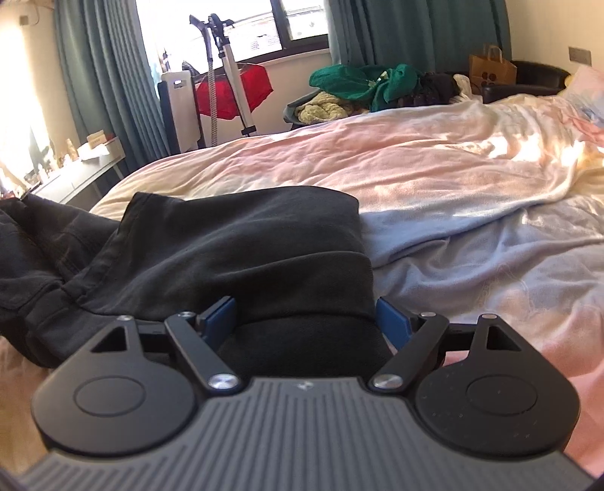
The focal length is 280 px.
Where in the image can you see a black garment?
(234, 241)

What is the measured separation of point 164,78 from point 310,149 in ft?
2.464

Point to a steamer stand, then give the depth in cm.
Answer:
[230,74], 101.0 cm

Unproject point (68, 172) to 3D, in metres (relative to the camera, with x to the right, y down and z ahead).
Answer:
(-1.254, -0.330, 1.059)

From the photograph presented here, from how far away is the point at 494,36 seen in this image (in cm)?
123.4

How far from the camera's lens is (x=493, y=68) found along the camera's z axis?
1.145 m

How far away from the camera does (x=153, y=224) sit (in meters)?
0.264

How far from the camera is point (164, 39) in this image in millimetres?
1453

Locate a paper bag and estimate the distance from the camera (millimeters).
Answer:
[490,70], 1164 millimeters

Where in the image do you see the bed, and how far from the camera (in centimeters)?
(452, 170), 37.2 centimeters

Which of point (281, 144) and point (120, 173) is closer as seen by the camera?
point (281, 144)

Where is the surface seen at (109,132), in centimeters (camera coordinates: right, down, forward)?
(-139.9, -72.8, 153.4)

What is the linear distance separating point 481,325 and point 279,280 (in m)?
0.112

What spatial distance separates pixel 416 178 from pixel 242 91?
957 millimetres

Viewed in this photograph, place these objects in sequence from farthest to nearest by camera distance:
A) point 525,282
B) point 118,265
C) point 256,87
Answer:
point 256,87 > point 118,265 > point 525,282

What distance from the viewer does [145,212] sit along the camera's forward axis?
0.899 ft

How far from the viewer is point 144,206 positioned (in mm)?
279

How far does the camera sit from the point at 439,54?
135.6 cm

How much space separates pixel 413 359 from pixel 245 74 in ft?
4.710

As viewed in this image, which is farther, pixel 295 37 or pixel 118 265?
pixel 295 37

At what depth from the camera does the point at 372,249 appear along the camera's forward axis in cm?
24.6
